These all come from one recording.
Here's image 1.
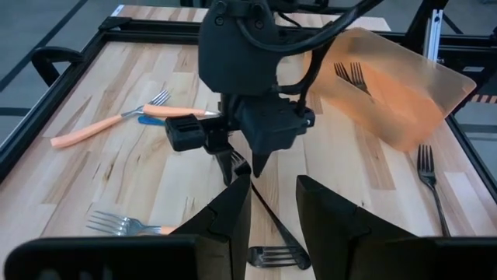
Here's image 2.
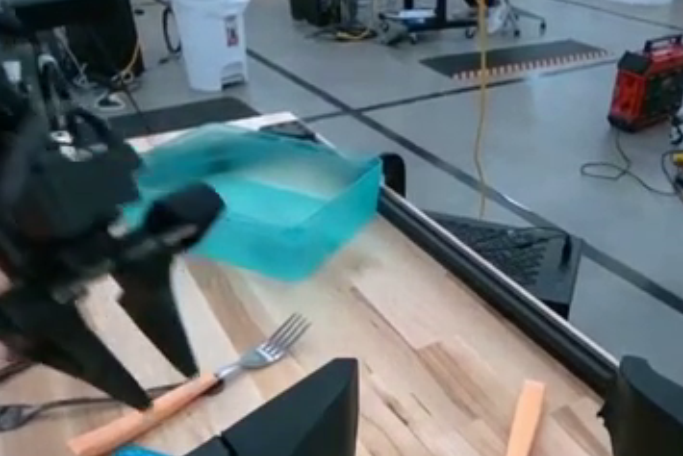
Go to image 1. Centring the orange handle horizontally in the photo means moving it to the right.
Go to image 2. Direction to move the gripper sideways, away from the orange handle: left.
